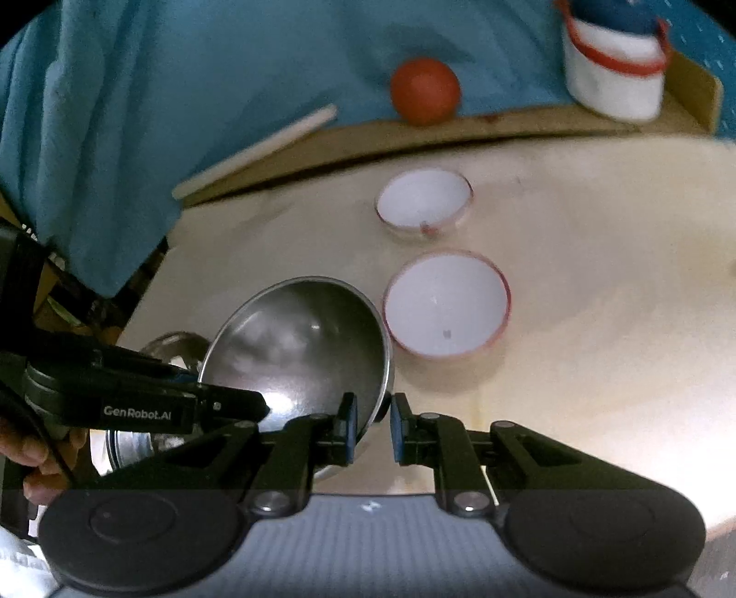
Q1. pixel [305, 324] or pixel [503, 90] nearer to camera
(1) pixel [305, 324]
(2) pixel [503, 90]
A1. 1

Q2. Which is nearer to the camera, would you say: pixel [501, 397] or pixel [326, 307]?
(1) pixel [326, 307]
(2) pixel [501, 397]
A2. 1

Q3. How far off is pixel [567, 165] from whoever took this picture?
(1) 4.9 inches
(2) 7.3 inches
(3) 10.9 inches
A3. 3

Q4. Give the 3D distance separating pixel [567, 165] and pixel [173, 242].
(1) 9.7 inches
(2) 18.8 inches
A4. 2

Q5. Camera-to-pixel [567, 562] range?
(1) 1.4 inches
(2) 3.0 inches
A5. 1

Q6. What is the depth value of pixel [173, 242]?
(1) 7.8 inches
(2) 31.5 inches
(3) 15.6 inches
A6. 3

